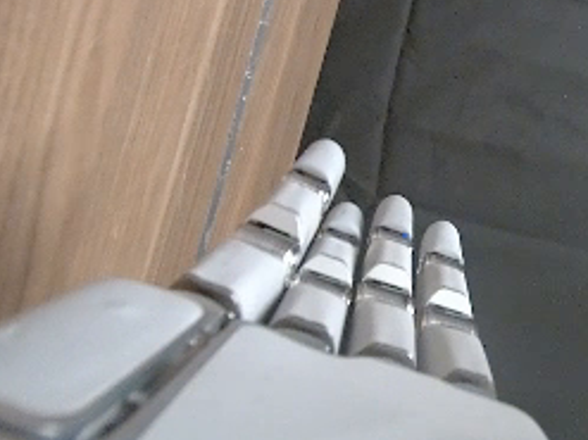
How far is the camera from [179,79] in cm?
31.1

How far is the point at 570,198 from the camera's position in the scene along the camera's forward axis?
635mm

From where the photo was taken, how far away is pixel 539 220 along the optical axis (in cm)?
64.4

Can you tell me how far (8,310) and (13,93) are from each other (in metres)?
0.076

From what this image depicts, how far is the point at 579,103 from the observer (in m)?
0.623

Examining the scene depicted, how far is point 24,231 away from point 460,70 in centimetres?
54.5

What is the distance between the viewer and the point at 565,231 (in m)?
0.640

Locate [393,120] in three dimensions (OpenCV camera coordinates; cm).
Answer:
(12.8, -11.7, 66.5)

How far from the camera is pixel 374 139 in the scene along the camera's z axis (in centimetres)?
67.1

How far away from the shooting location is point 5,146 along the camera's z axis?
0.206 metres

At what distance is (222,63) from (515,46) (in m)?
0.435

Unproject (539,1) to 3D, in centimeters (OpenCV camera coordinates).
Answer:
(30.8, -26.0, 62.2)

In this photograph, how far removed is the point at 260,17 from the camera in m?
0.401

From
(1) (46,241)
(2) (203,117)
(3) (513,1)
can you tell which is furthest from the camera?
(3) (513,1)

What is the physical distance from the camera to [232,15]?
0.354 metres

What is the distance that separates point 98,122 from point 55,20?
0.159ft

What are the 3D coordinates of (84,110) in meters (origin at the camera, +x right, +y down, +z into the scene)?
(-0.075, -0.039, 0.240)

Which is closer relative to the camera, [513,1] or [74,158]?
[74,158]

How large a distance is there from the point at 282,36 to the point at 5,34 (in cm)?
30.1

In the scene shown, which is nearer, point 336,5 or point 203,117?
point 203,117

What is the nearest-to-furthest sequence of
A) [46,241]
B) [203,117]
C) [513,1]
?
[46,241]
[203,117]
[513,1]

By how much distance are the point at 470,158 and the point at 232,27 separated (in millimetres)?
393

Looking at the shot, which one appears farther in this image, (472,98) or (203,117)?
(472,98)
